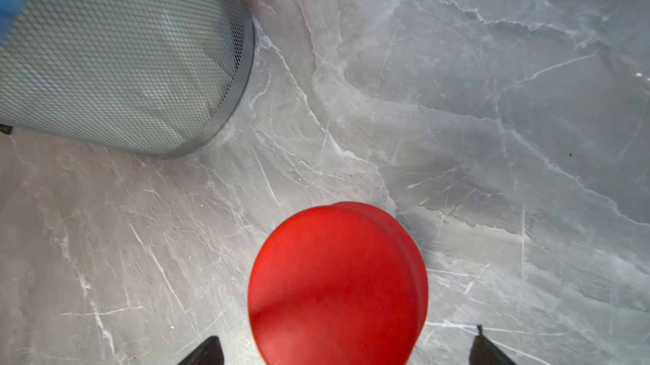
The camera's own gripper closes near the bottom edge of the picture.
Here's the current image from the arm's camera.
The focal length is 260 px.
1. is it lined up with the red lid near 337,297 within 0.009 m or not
no
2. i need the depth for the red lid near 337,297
approx. 0.089 m
